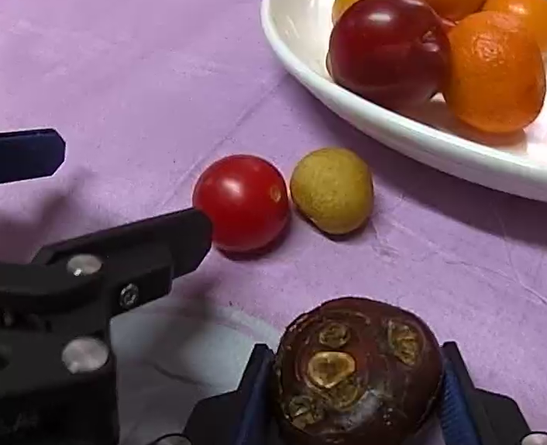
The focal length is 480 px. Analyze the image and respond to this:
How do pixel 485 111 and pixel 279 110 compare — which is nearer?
pixel 485 111

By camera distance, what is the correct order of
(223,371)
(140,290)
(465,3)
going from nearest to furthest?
(140,290) → (223,371) → (465,3)

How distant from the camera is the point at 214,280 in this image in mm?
148

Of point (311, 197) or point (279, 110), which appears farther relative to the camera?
point (279, 110)

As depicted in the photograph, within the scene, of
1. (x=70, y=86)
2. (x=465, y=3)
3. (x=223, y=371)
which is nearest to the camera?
(x=223, y=371)

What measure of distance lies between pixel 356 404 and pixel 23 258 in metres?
0.139

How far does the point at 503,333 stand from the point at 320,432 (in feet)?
0.204

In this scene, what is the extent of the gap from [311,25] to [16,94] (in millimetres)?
177

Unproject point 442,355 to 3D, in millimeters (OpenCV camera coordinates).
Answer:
(39, 32, 105)

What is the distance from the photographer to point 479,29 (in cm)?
13.9

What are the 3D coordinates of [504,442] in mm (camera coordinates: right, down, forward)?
(40, 40, 72)

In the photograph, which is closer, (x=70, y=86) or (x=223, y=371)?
(x=223, y=371)

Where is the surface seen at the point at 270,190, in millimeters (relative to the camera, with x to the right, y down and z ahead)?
(-1, -9, 140)

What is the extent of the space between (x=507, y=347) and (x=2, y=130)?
10.14 inches

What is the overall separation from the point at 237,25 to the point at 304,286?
0.170 meters

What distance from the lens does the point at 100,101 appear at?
225 mm

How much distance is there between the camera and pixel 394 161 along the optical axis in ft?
0.546

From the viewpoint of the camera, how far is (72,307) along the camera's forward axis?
8.1 cm

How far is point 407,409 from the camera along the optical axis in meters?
0.093

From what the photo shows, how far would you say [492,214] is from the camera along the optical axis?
0.479 ft

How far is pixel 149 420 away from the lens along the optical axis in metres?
0.123

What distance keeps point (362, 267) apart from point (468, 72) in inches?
2.84

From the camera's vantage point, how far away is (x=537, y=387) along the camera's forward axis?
10.8cm
